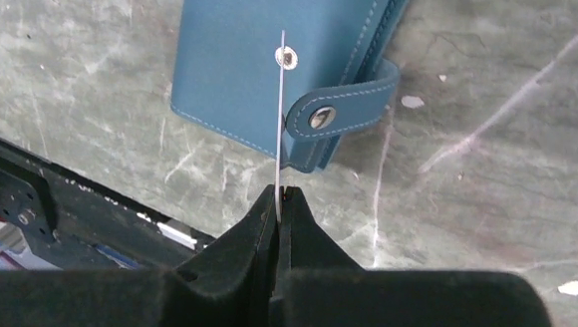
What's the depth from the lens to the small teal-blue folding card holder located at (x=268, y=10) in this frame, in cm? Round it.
15 cm.
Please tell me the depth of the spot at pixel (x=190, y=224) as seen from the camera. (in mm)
That's 280 mm.
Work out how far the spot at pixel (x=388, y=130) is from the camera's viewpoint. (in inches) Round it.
Roughly 7 in from the viewpoint.
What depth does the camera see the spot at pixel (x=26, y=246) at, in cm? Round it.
Somewhere near 41 cm.
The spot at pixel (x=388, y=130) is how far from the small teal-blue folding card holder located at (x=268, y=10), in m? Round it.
The distance is about 0.07 m.
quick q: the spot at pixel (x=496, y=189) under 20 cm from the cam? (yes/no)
yes
